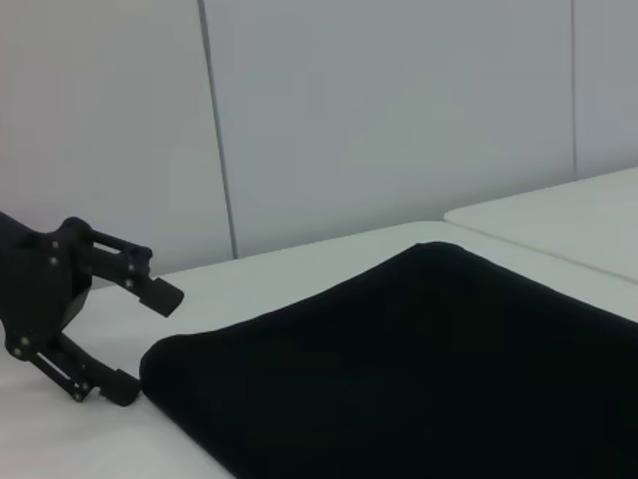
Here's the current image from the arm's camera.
Camera distance of point 59,141? 740 millimeters
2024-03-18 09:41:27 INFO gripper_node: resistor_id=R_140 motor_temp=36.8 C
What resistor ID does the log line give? The log line gives the resistor ID as R_140.
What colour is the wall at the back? The wall at the back is a pale grey-white.
what is distance of point 229,201 to the camera 810 millimeters
How much farther from the camera is point 300,339 than the shirt near 486,413? 118 millimeters
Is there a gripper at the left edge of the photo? Yes, there is.
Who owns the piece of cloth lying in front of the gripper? I can't tell from the photo who owns the cloth.
